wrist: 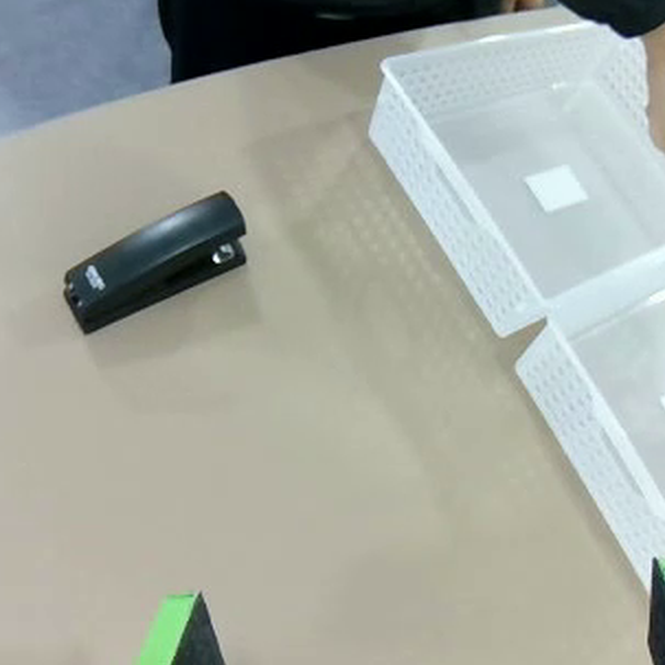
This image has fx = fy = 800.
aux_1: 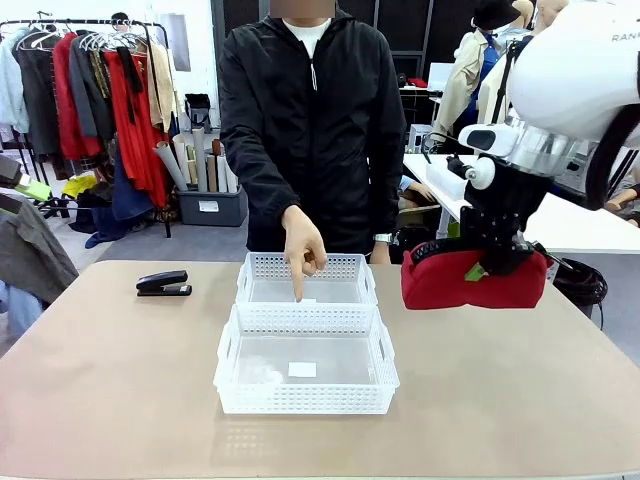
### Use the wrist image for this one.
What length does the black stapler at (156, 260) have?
119 mm

